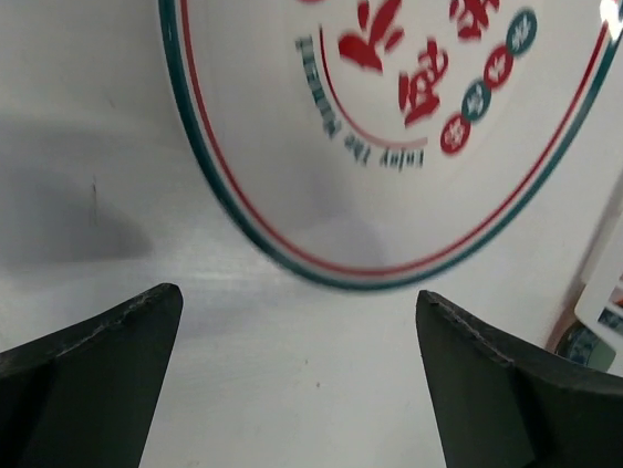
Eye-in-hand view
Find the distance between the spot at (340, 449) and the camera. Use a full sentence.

The estimated depth of the spot at (340, 449) from the camera is 28.0 cm.

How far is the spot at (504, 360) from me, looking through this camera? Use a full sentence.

By my estimate, the spot at (504, 360) is 8.3 cm from the camera.

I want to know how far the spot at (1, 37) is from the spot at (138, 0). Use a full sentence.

In the real scene, the spot at (1, 37) and the spot at (138, 0) are separated by 3.6 cm, point to point.

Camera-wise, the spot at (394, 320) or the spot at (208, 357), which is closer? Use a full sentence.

Looking at the spot at (394, 320) and the spot at (208, 357), what sits nearer the lens is the spot at (208, 357).

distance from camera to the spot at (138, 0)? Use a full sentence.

Relative to the camera, the spot at (138, 0) sits at a depth of 12.1 cm.

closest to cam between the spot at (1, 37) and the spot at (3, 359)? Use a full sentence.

Looking at the spot at (1, 37) and the spot at (3, 359), the camera sits closer to the spot at (3, 359).

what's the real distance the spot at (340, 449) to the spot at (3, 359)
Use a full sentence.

The straight-line distance between the spot at (340, 449) and the spot at (3, 359) is 24.4 cm.

